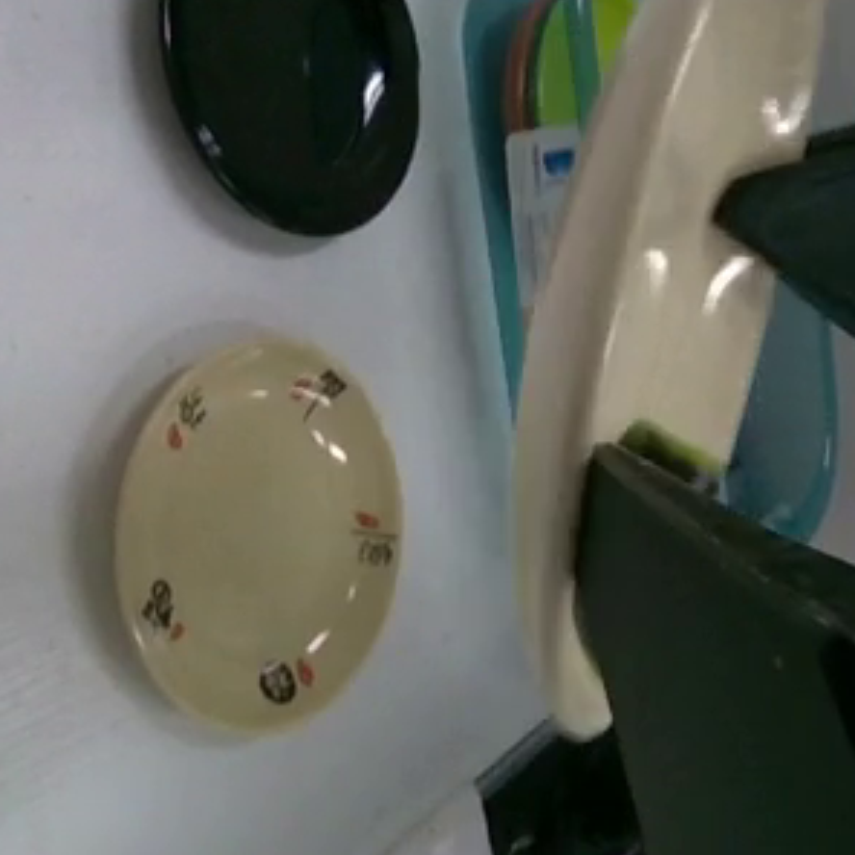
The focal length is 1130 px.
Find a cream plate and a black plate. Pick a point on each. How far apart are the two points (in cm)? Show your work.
Cream plate: pixel (261, 515), depth: about 44.4 cm
Black plate: pixel (287, 24), depth: about 46.3 cm
Offset in the image plane: about 19.8 cm
Depth offset = 46.3 - 44.4 = 1.9 cm
Distance = sqrt(offset in the image plane^2 + depth offset^2) = sqrt(19.8^2 + 1.9^2) = 19.9 cm
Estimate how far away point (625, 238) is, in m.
0.150
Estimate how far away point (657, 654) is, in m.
0.117
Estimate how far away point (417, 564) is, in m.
0.517
